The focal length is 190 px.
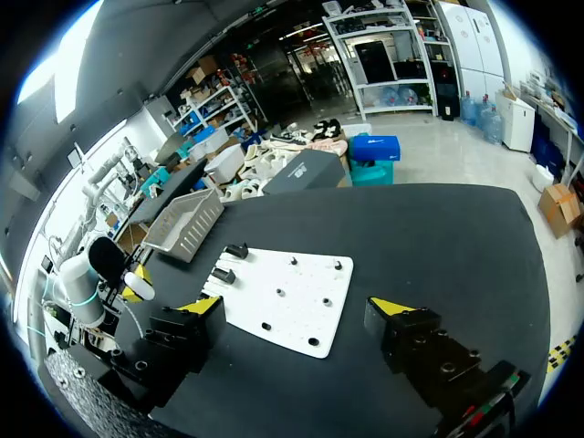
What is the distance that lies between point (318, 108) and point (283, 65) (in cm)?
120.8

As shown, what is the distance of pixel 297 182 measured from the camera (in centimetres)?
75.8

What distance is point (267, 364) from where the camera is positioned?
232 millimetres

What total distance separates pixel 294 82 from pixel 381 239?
4.14 metres

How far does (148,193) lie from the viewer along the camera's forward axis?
172.3cm

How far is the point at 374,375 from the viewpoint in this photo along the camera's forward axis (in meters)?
0.17

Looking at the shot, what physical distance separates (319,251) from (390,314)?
10.22 inches

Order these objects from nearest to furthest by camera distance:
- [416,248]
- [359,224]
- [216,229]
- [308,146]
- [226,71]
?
[416,248] → [359,224] → [216,229] → [308,146] → [226,71]

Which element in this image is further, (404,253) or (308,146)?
(308,146)

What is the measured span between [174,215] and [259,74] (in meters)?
3.86

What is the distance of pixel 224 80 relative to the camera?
8.037ft

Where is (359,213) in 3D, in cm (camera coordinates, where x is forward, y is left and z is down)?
(35.3, -12.2, -2.9)

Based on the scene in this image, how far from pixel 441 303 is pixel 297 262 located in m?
0.24

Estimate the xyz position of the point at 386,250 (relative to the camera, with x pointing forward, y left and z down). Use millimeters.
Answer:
(281, -143, 34)

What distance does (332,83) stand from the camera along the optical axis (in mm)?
2888

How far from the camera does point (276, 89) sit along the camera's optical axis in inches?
130.34

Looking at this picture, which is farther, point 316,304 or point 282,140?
point 282,140

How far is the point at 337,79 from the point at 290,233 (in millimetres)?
3805

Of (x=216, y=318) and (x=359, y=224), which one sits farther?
(x=359, y=224)

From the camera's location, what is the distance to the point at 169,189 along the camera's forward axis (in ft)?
4.38

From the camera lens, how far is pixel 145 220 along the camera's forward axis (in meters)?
1.19

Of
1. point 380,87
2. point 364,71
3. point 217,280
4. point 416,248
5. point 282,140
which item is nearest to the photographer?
point 416,248

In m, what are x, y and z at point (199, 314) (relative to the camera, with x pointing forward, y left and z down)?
(0.074, 0.044, 0.039)
